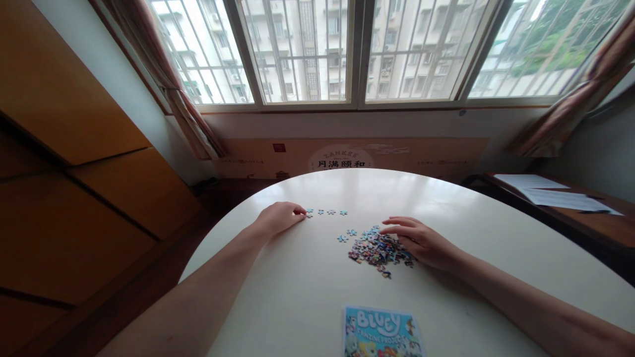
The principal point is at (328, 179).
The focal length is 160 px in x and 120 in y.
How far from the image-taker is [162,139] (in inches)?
49.46

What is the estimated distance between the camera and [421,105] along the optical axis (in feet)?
3.884

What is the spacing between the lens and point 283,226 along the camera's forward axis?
33.0 centimetres

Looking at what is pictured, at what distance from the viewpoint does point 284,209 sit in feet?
1.145

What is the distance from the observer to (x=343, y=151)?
1372 millimetres

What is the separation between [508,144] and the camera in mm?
1210

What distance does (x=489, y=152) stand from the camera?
1294 mm

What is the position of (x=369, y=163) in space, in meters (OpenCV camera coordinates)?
(0.378, -0.196, 1.463)

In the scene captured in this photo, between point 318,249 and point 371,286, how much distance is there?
123 mm

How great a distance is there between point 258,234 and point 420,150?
1.477 meters

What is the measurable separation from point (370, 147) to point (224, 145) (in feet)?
4.221

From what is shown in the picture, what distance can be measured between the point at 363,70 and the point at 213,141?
4.329 feet

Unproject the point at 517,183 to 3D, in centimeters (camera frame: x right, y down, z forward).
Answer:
(125.2, 3.7, 105.2)

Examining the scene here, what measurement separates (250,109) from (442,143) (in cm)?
159.1

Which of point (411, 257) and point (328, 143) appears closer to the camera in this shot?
point (411, 257)

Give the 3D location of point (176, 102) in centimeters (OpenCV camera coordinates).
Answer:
(-101.9, -68.6, 105.9)

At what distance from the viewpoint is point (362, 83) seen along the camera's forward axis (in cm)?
108.7

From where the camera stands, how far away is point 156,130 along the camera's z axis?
1219 millimetres

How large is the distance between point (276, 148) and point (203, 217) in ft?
3.376
